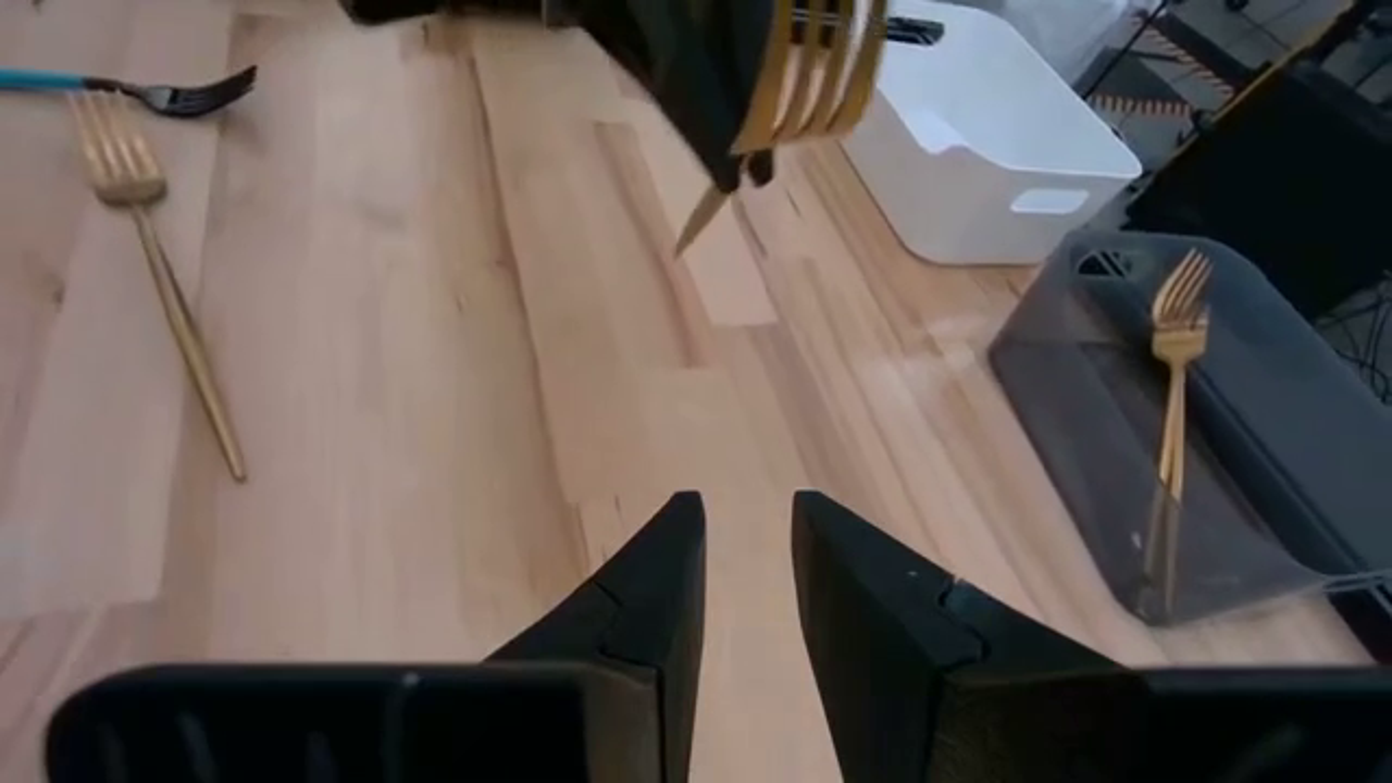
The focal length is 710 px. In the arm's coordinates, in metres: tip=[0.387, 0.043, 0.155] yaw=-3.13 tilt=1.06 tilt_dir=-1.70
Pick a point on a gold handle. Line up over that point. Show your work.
Gold handle: pixel (166, 283)
Going straight down, the gripper lands at: (600, 757)
Offset right in the picture ≈ -0.200 m
Offset up in the picture ≈ 0.167 m
Picture right, in the arm's axes = (cos(yaw), sin(yaw)) = (cos(-3.13), sin(-3.13)) = (-1.000, -0.012)
Picture up, in the arm's axes = (-sin(yaw), cos(yaw)) = (0.012, -1.000)
Move = offset right · picture right + offset up · picture up = -0.200 · (-1.000, -0.012) + 0.167 · (0.012, -1.000) = (0.202, -0.165) m
Target = tip + move = (0.387, 0.043) + (0.202, -0.165) = (0.589, -0.122) m
Distance to move = √(0.202² + (-0.165)²) = 0.261 m
Lined up before the move (within 0.02 m)? 0.261 ≥ 0.02, so no
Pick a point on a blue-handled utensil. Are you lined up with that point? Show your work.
Blue-handled utensil: pixel (177, 101)
Going straight down, the gripper lands at: (600, 757)
Offset right in the picture ≈ -0.246 m
Offset up in the picture ≈ 0.288 m
Picture right, in the arm's axes = (cos(yaw), sin(yaw)) = (cos(-3.13), sin(-3.13)) = (-1.000, -0.012)
Picture up, in the arm's axes = (-sin(yaw), cos(yaw)) = (0.012, -1.000)
Move = offset right · picture right + offset up · picture up = -0.246 · (-1.000, -0.012) + 0.288 · (0.012, -1.000) = (0.249, -0.285) m
Target = tip + move = (0.387, 0.043) + (0.249, -0.285) = (0.636, -0.242) m
Distance to move = √(0.249² + (-0.285)²) = 0.378 m
Lined up (within 0.02 m)? 0.378 ≥ 0.02, so no
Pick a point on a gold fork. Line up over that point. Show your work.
Gold fork: pixel (1177, 312)
Going straight down, the gripper lands at: (600, 757)
Offset right in the picture ≈ 0.300 m
Offset up in the picture ≈ 0.235 m
Picture right, in the arm's axes = (cos(yaw), sin(yaw)) = (cos(-3.13), sin(-3.13)) = (-1.000, -0.012)
Picture up, in the arm's axes = (-sin(yaw), cos(yaw)) = (0.012, -1.000)
Move = offset right · picture right + offset up · picture up = 0.300 · (-1.000, -0.012) + 0.235 · (0.012, -1.000) = (-0.297, -0.239) m
Target = tip + move = (0.387, 0.043) + (-0.297, -0.239) = (0.090, -0.196) m
Distance to move = √((-0.297)² + (-0.239)²) = 0.381 m
Lined up before the move (within 0.02 m)? 0.381 ≥ 0.02, so no
